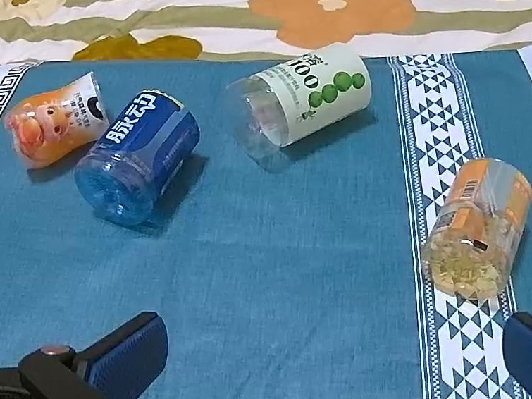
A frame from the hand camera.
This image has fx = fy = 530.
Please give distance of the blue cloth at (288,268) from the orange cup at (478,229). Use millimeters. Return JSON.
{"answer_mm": 131}
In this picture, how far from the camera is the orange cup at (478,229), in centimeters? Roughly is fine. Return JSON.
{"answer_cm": 31}
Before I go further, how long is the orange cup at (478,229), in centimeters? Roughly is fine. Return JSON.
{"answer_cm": 10}
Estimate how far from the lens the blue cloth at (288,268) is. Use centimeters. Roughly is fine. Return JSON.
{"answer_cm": 36}
